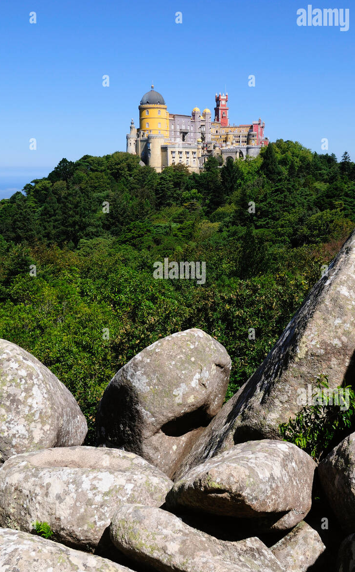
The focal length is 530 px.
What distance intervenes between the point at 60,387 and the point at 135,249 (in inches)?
1994

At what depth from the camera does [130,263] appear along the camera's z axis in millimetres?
44642

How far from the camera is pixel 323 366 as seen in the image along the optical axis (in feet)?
24.8

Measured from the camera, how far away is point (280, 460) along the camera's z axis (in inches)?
244

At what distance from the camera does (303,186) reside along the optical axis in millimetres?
79084

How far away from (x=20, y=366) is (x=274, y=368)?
13.3ft

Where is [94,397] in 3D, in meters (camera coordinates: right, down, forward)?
(-2.72, 3.63, 17.38)

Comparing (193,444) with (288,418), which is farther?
(193,444)

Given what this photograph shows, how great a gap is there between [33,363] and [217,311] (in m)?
10.8

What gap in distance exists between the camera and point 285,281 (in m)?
22.1

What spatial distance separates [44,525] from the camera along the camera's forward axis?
633 cm

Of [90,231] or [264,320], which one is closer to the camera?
[264,320]

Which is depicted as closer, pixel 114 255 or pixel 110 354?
pixel 110 354

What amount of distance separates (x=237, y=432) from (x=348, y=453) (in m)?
2.10

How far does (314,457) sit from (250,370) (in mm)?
9200

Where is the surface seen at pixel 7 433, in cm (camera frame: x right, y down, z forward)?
(-264, 228, 824)

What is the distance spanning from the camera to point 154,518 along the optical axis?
571 centimetres

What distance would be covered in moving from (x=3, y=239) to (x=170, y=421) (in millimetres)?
64590

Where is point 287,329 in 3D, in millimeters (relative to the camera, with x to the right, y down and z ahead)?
(1817, 718, 8788)

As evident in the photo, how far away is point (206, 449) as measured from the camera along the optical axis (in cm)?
858

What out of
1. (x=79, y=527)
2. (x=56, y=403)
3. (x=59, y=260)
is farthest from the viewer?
(x=59, y=260)

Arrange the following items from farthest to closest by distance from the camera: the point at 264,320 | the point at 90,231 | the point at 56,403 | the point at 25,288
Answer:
the point at 90,231 > the point at 25,288 > the point at 264,320 > the point at 56,403

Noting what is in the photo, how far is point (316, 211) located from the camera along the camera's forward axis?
189 ft
